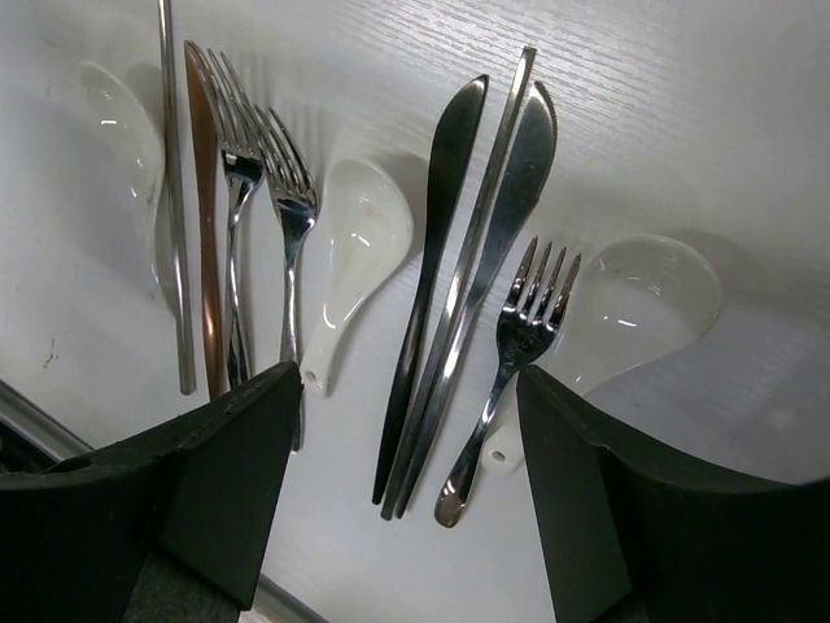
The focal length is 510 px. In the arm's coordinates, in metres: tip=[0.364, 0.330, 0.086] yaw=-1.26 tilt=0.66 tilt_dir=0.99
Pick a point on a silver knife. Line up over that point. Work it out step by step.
Silver knife: pixel (512, 195)
Going straight down, the gripper lands at: (484, 301)
Offset right in the image ≈ 0.010 m
Offset up in the image ≈ 0.043 m
Image right, in the arm's axes = (cos(yaw), sin(yaw)) = (cos(-1.26), sin(-1.26)) = (0.306, -0.952)
Image up, in the arm's axes = (-sin(yaw), cos(yaw)) = (0.952, 0.306)
Move = offset right * image right + offset up * image up = 0.010 * (0.306, -0.952) + 0.043 * (0.952, 0.306) = (0.044, 0.004) m
Target = tip + move = (0.364, 0.330) + (0.044, 0.004) = (0.408, 0.334) m
Distance to move = sqrt(0.044^2 + 0.004^2) = 0.044 m
Already lined up (within 0.02 m)? 0.044 >= 0.02, so no
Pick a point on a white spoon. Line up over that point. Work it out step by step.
White spoon: pixel (636, 305)
Going straight down, the gripper lands at: (484, 301)
Offset right in the image ≈ 0.056 m
Offset up in the image ≈ 0.007 m
Image right, in the arm's axes = (cos(yaw), sin(yaw)) = (cos(-1.26), sin(-1.26)) = (0.306, -0.952)
Image up, in the arm's axes = (-sin(yaw), cos(yaw)) = (0.952, 0.306)
Move = offset right * image right + offset up * image up = 0.056 * (0.306, -0.952) + 0.007 * (0.952, 0.306) = (0.024, -0.051) m
Target = tip + move = (0.364, 0.330) + (0.024, -0.051) = (0.388, 0.279) m
Distance to move = sqrt(0.024^2 + (-0.051)^2) = 0.056 m
Already lined up (within 0.02 m)? 0.056 >= 0.02, so no
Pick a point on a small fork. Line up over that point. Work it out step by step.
Small fork: pixel (519, 338)
Going straight down, the gripper lands at: (484, 301)
Offset right in the image ≈ 0.015 m
Offset up in the image ≈ -0.013 m
Image right, in the arm's axes = (cos(yaw), sin(yaw)) = (cos(-1.26), sin(-1.26)) = (0.306, -0.952)
Image up, in the arm's axes = (-sin(yaw), cos(yaw)) = (0.952, 0.306)
Move = offset right * image right + offset up * image up = 0.015 * (0.306, -0.952) + (-0.013) * (0.952, 0.306) = (-0.008, -0.018) m
Target = tip + move = (0.364, 0.330) + (-0.008, -0.018) = (0.356, 0.312) m
Distance to move = sqrt((-0.008)^2 + (-0.018)^2) = 0.01970 m
Already lined up (within 0.02 m)? 0.01970 < 0.02, so yes
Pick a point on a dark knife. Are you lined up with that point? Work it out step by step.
Dark knife: pixel (435, 260)
Going straight down, the gripper lands at: (484, 301)
Offset right in the image ≈ -0.022 m
Offset up in the image ≈ 0.014 m
Image right, in the arm's axes = (cos(yaw), sin(yaw)) = (cos(-1.26), sin(-1.26)) = (0.306, -0.952)
Image up, in the arm's axes = (-sin(yaw), cos(yaw)) = (0.952, 0.306)
Move = offset right * image right + offset up * image up = -0.022 * (0.306, -0.952) + 0.014 * (0.952, 0.306) = (0.007, 0.025) m
Target = tip + move = (0.364, 0.330) + (0.007, 0.025) = (0.371, 0.355) m
Distance to move = sqrt(0.007^2 + 0.025^2) = 0.026 m
Lined up (within 0.02 m)? 0.026 >= 0.02, so no
